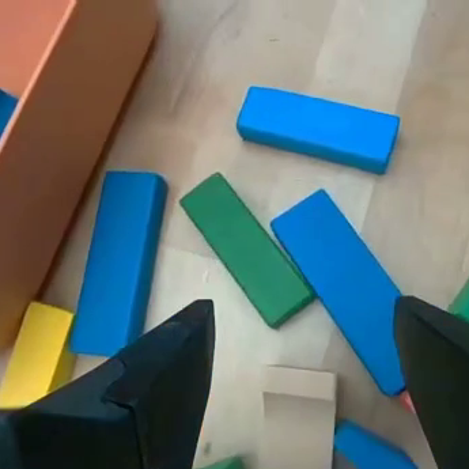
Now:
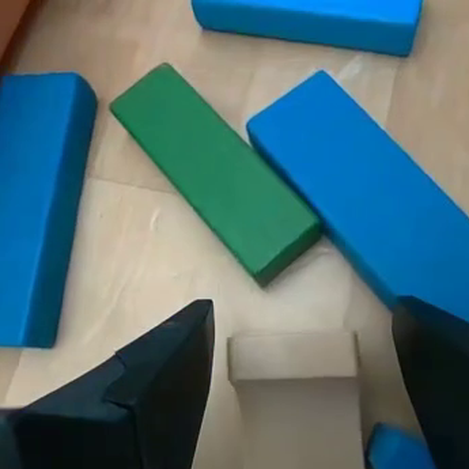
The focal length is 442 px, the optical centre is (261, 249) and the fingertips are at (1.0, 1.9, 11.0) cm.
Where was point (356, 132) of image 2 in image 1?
[340, 236]
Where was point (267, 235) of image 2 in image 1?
[278, 297]
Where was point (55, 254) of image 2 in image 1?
[141, 296]
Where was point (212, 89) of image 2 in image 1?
[247, 185]
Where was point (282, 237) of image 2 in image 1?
[288, 300]
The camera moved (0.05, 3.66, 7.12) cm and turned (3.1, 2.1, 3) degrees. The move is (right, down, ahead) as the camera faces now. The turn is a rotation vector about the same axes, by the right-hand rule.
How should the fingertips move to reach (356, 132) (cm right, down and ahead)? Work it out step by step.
Match in image 1: (340, 236)
Lens distortion: small
With the camera's turn undone = (340, 236) rotated by (-3.1, -2.1, -3) degrees = (323, 256)
Disparity in y = 256 - 132 = 124 px
Pixels from centre = 256 - 249 = 7 px
Depth = (focal length * move down - pixels from centre * move ahead) / disparity = (442 * 3.66 - 7 * 7.12) / 124 = (1617.72 - 49.84) / 124 = 1567.88 / 124 = 12.6 cm
Right of the camera = (x - centre x) * depth / focal length = (356 - 261) * 12.6 / 442 = 2.7 cm
Down from the camera = (y - centre y) * depth / focal length = (132 - 249) * 12.6 / 442 = -3.3 cm
Offset = (right, down, depth) - fingertips = (2.7, -3.3, 12.6) - (1.0, 1.9, 11.0) = (1.7, -5.2, 1.6) cm
Between the fingers? no
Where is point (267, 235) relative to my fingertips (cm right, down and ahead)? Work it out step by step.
Match in image 1: (278, 297)
Lens distortion: small
With the camera's turn undone = (278, 297) rotated by (-3.1, -2.1, -3) degrees = (265, 321)
Disparity in y = 321 - 235 = 86 px
Pixels from centre = 321 - 249 = 72 px
Depth = (focal length * move down - pixels from centre * move ahead) / disparity = (442 * 3.66 - 72 * 7.12) / 86 = (1617.72 - 512.64) / 86 = 1105.08 / 86 = 12.8 cm
Right of the camera = (x - centre x) * depth / focal length = (267 - 261) * 12.8 / 442 = 0.2 cm
Down from the camera = (y - centre y) * depth / focal length = (235 - 249) * 12.8 / 442 = -0.4 cm
Offset = (right, down, depth) - fingertips = (0.2, -0.4, 12.8) - (1.0, 1.9, 11.0) = (-0.8, -2.3, 1.8) cm
Between the fingers? no
